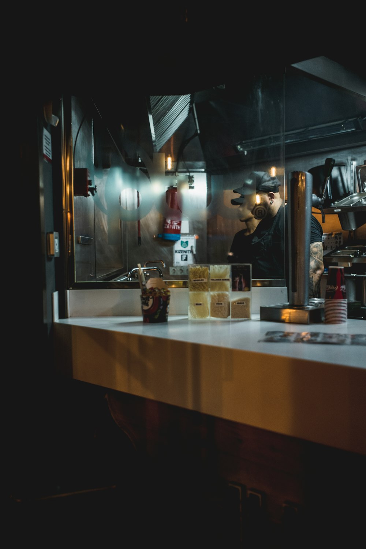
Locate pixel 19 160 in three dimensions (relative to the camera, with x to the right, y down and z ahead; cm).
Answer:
(-59, -42, 134)

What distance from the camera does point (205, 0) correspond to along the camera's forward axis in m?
1.19

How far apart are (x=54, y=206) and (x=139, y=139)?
3.39 feet

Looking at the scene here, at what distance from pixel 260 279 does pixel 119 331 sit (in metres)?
0.73

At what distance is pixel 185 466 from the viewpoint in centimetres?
125

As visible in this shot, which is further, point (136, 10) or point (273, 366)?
point (136, 10)

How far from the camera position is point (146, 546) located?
1269mm

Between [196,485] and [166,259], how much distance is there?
1414 mm

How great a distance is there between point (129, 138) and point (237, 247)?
0.98 meters

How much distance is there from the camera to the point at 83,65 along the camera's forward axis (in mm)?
1302

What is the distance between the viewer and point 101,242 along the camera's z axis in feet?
7.53

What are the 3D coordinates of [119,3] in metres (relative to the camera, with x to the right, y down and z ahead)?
(-0.21, -0.89, 1.21)

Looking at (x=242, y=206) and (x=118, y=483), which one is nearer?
(x=118, y=483)

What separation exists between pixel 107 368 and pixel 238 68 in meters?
1.13

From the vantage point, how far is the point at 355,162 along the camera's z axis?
396 cm

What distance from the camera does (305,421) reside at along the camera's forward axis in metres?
0.83

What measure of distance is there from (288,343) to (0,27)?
1.42 metres

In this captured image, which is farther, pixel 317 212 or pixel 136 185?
pixel 317 212

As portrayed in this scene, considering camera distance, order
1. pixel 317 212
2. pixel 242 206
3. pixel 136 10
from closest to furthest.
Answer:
pixel 136 10
pixel 242 206
pixel 317 212

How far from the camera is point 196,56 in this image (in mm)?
1301

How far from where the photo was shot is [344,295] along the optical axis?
1.34m

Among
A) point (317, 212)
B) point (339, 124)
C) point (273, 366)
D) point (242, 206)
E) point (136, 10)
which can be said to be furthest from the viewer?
point (317, 212)

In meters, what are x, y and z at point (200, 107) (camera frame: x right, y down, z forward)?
(0.14, -1.35, 2.97)
